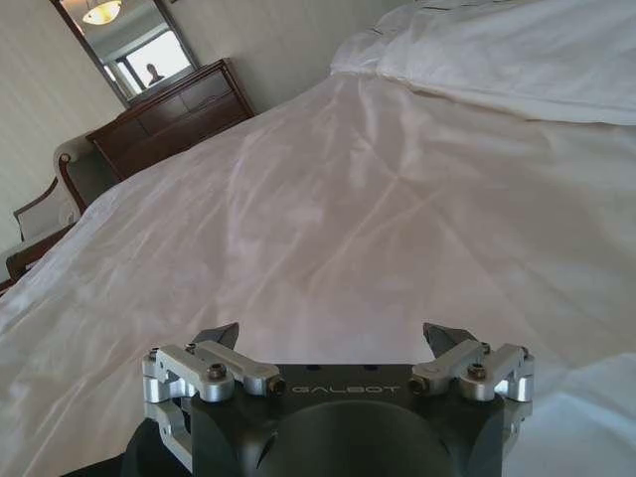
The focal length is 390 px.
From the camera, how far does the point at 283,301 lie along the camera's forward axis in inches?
13.92

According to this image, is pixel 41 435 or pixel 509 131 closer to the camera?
pixel 41 435

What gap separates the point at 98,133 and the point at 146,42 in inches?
32.35

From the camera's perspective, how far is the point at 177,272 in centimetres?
53.3

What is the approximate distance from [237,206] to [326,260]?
0.298 meters

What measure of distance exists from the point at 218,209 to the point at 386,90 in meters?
0.395

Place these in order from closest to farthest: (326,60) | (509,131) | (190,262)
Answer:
(509,131), (190,262), (326,60)

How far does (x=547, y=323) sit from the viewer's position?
0.209 metres

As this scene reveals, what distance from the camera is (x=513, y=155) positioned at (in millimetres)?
362

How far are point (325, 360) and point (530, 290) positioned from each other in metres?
0.138

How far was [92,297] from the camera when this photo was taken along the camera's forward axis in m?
0.586

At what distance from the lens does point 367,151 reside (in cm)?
55.7

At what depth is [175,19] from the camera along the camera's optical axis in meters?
2.981

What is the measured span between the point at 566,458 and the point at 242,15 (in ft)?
11.383

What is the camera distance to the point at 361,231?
0.384 meters

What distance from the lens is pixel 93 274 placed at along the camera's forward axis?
0.672 m

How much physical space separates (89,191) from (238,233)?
9.277 ft

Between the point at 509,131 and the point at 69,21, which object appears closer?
the point at 509,131

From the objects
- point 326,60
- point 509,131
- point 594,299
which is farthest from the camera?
point 326,60

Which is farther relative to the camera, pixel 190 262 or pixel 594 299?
pixel 190 262

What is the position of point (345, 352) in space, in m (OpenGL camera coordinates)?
(0.022, -0.076, -0.267)

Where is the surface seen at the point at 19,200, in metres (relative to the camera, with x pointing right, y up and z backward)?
(-2.618, 0.369, -3.431)

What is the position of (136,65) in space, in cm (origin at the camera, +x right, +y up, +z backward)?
(-140.2, 140.0, -305.8)
